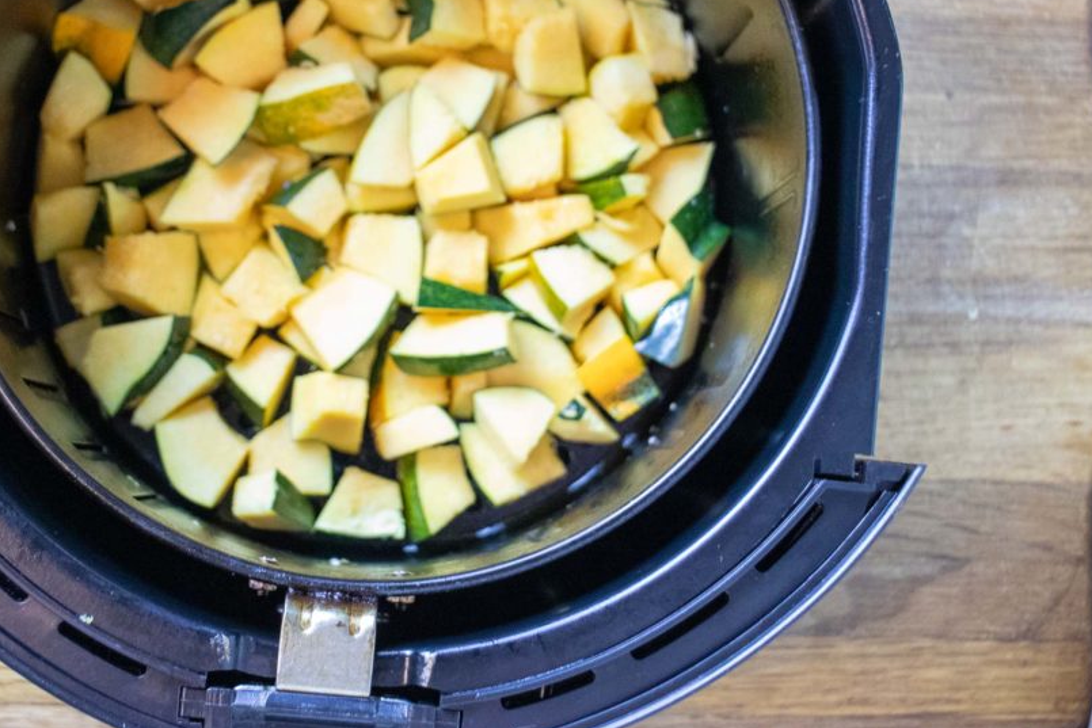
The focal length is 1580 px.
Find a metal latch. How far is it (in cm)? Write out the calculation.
Location: (327, 644)
Opposite edges: (309, 692), (345, 597)
Span in the image = √((345 - 309)² + (692 - 597)²) = 102 px
True span ≈ 2.1 cm
Depth = focal length × true span / span in the image = 1580 × 2.1 / 102 = 32.5 cm
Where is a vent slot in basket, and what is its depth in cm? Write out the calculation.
Location: (548, 690)
Opposite edges: (503, 705), (593, 677)
Span in the image = √((593 - 503)² + (705 - 677)²) = 94 px
True span ≈ 2.0 cm
Depth = focal length × true span / span in the image = 1580 × 2.0 / 94 = 33.6 cm
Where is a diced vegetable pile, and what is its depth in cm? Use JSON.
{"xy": [375, 186], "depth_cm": 40.7}
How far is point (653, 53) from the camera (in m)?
0.409
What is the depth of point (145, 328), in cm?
40.1
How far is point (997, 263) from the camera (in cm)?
41.1
